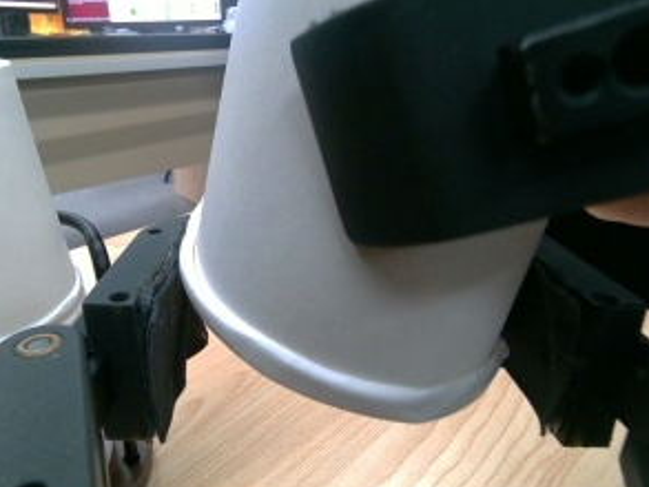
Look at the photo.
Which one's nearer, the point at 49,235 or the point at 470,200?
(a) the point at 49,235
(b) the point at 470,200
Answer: b
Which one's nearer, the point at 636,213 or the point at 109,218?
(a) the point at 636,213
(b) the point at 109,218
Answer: a
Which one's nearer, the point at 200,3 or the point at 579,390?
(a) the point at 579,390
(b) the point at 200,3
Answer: a
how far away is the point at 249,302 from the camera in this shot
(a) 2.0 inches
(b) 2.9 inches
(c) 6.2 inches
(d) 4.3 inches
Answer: b
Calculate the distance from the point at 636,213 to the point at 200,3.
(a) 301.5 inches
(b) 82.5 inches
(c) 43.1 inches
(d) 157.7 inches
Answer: b
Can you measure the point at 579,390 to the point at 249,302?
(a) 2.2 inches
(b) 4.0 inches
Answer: a
